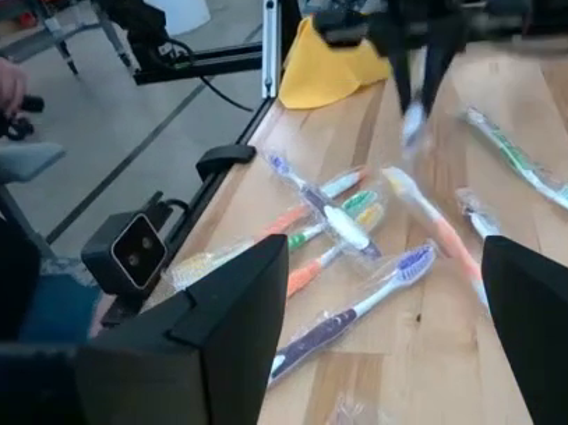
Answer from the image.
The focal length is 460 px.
the plastic-wrapped toothbrush at (564, 194) forward distance from tips along the tool axis = 19.8 centimetres
the plastic-wrapped toothbrush at (564, 194) side-to-side offset from the jaws = 14.5 centimetres to the right
